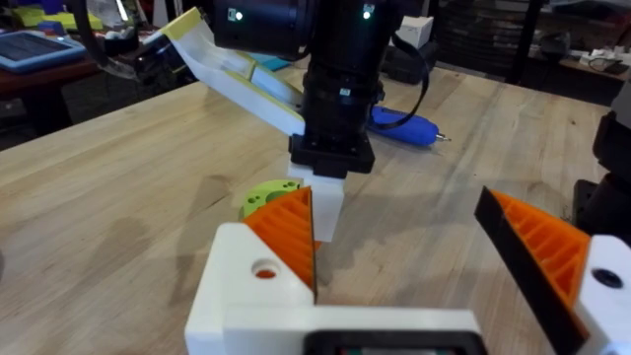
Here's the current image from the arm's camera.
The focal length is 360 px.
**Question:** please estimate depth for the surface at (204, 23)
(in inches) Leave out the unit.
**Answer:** 11.3

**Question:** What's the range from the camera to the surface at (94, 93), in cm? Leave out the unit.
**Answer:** 246.1

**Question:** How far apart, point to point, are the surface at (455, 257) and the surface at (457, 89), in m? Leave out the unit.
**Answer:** 0.540

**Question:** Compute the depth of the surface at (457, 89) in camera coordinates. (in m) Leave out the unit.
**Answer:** 0.808

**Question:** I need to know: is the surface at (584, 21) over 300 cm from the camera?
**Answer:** Nope

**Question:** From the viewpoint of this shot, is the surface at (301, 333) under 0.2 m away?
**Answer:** Yep

